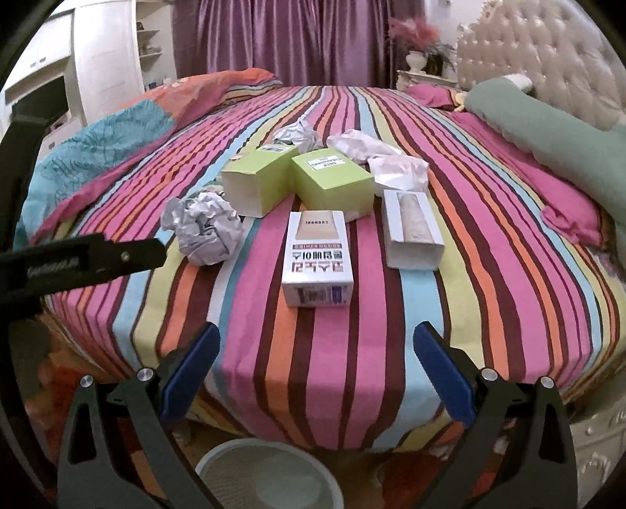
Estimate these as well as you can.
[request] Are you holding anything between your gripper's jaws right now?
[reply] No, nothing.
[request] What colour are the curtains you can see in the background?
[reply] The curtains are purple.
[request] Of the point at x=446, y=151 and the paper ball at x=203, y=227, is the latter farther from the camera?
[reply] No.
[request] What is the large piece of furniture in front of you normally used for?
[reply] Sleeping on.
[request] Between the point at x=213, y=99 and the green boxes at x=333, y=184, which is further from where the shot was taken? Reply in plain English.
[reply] Of the green boxes at x=333, y=184 and the point at x=213, y=99, the more remote from the camera is the point at x=213, y=99.
